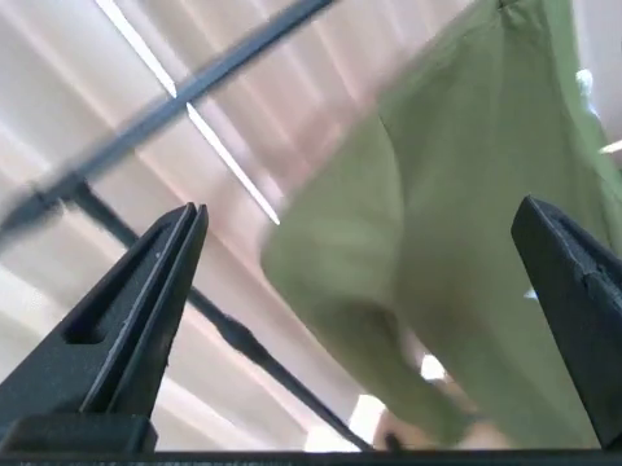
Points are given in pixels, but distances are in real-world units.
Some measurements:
Operator: What's the straight distance from the spot at (232,31) over to the spot at (90,78)?
Robot: They're about 22.0 centimetres apart.
Operator: Could you estimate how far the spot at (185,335) is from the camera?
Robot: The depth is 88.3 centimetres.
Operator: Which would the camera see as farther away: the spot at (236,225) or the spot at (46,42)?
Robot: My answer is the spot at (236,225).
Operator: How much distance separates the camera from the spot at (232,31)?
Robot: Depth: 65.7 centimetres.
Operator: Where along the depth axis is the spot at (241,400), counting from the camera?
Robot: Looks like 102.5 centimetres.
Operator: depth of the spot at (267,122)
Robot: Roughly 73.5 centimetres.
